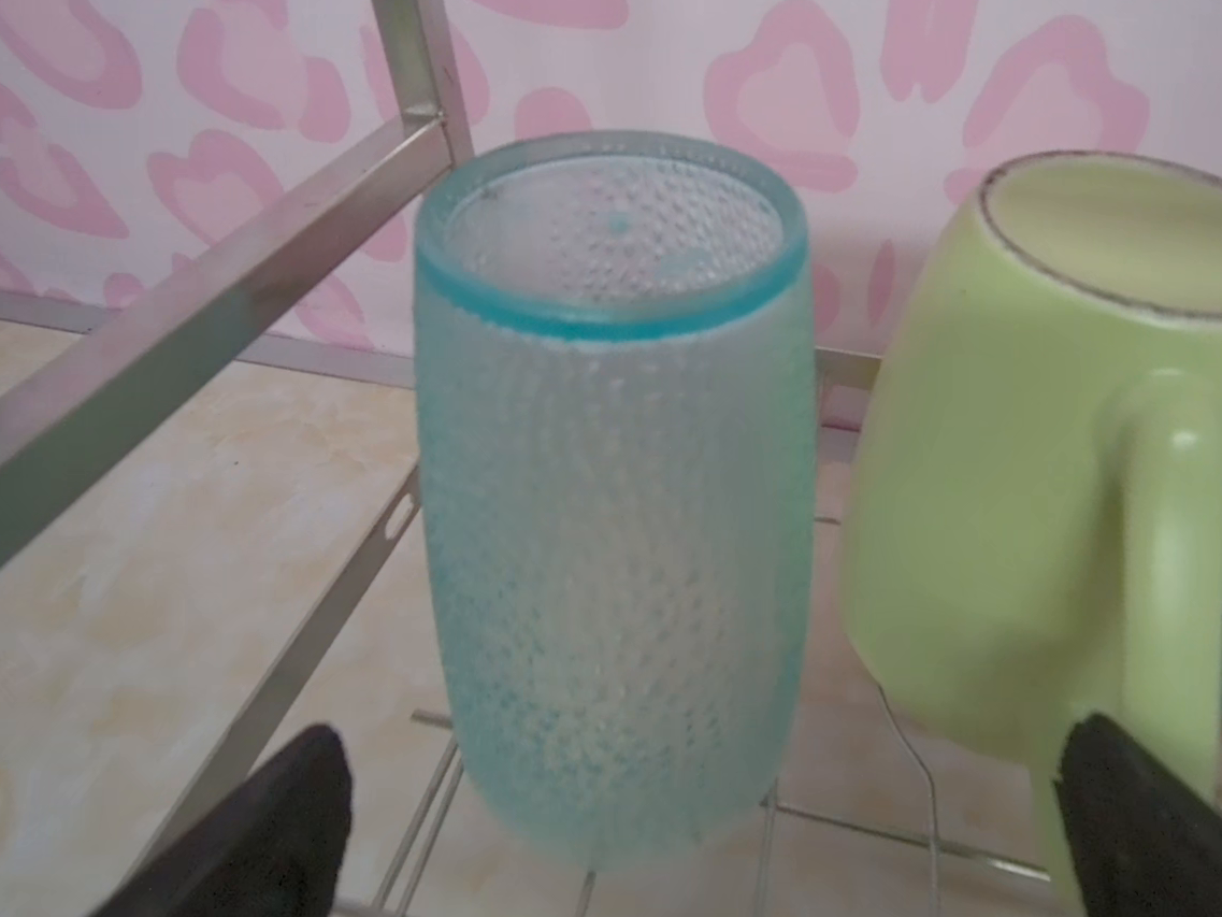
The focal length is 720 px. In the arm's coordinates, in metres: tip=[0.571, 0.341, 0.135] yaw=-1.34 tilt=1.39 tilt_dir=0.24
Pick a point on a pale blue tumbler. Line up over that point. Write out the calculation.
Pale blue tumbler: at (608, 509)
Where the gripper would land: below the image
Gap right in the image: about -0.010 m
Gap up in the image: about 0.021 m
Image right, in the arm's axes = (cos(yaw), sin(yaw)) = (cos(-1.34), sin(-1.34)) = (0.229, -0.973)
Image up, in the arm's axes = (-sin(yaw), cos(yaw)) = (0.973, 0.229)
Move = gap right * image right + gap up * image up = -0.010 * (0.229, -0.973) + 0.021 * (0.973, 0.229) = (0.018, 0.015) m
Target = tip + move = (0.571, 0.341) + (0.018, 0.015) = (0.589, 0.356) m
Length of the move = sqrt(0.018^2 + 0.015^2) = 0.023 m
Lined up before moving (within 0.02 m)? 0.023 >= 0.02, so no
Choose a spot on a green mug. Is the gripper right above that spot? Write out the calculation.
Green mug: at (1014, 487)
Where the gripper would land: below the image
Gap right in the image: about 0.056 m
Gap up in the image: about 0.040 m
Image right, in the arm's axes = (cos(yaw), sin(yaw)) = (cos(-1.34), sin(-1.34)) = (0.229, -0.973)
Image up, in the arm's axes = (-sin(yaw), cos(yaw)) = (0.973, 0.229)
Move = gap right * image right + gap up * image up = 0.056 * (0.229, -0.973) + 0.040 * (0.973, 0.229) = (0.052, -0.045) m
Target = tip + move = (0.571, 0.341) + (0.052, -0.045) = (0.623, 0.296) m
Length of the move = sqrt(0.052^2 + (-0.045)^2) = 0.069 m
Lined up (within 0.02 m)? 0.069 >= 0.02, so no
